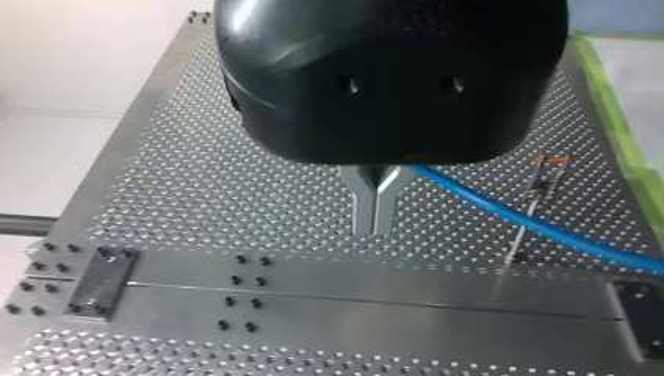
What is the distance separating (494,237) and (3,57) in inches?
75.20

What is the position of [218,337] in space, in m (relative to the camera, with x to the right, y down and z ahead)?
(-0.129, 0.146, 0.516)

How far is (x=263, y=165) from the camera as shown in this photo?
0.715 meters

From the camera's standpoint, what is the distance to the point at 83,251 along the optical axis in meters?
0.597

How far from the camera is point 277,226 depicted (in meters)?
0.630

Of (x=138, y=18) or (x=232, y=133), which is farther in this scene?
(x=138, y=18)

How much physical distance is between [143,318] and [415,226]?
350 mm

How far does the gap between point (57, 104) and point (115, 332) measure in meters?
1.700

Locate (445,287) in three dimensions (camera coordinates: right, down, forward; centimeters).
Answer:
(12.8, 10.0, 56.4)

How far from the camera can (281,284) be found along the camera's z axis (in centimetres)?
56.5

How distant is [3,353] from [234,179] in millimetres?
338

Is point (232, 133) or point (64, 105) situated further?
point (64, 105)

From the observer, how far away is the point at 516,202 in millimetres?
662

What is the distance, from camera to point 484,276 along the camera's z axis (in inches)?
22.65

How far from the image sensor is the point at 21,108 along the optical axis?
1914mm

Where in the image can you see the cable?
(539,227)

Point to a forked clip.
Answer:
[545, 166]

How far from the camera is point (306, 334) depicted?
52.0 cm

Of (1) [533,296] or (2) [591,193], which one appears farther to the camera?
(2) [591,193]
